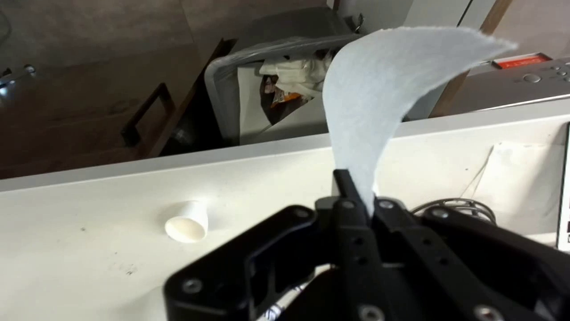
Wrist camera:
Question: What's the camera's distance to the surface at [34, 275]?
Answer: ~0.673 m

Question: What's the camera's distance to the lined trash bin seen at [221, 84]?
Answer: ~0.772 m

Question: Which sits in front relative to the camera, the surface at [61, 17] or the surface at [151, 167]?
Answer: The surface at [151, 167]

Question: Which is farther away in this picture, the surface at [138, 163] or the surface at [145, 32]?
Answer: The surface at [145, 32]

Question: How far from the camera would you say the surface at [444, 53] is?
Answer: ~0.132 m

